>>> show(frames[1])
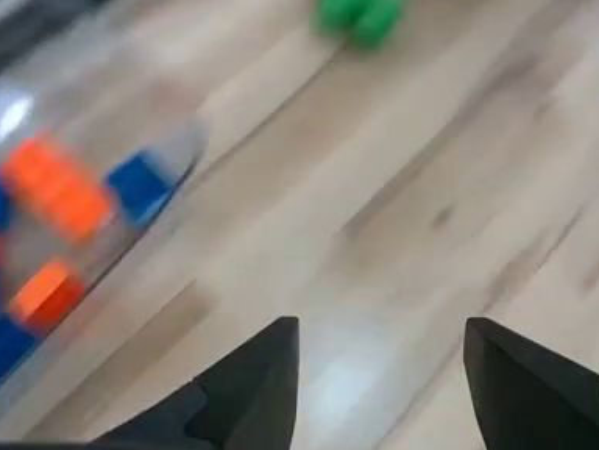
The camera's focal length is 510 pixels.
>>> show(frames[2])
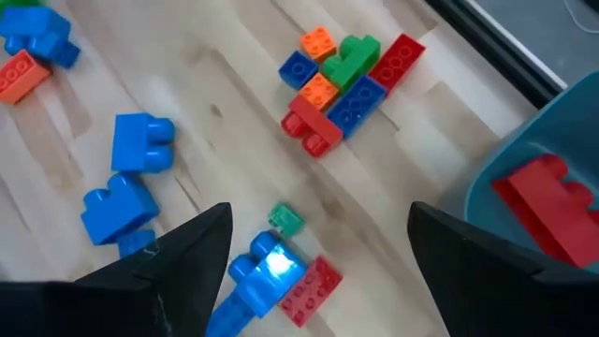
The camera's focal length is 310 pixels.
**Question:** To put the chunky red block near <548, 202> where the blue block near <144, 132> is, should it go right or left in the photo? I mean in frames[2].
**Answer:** Left

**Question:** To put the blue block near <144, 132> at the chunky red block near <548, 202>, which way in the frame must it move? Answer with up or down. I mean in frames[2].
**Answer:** Down

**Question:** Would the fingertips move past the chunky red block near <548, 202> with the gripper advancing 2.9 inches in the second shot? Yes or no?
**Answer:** No

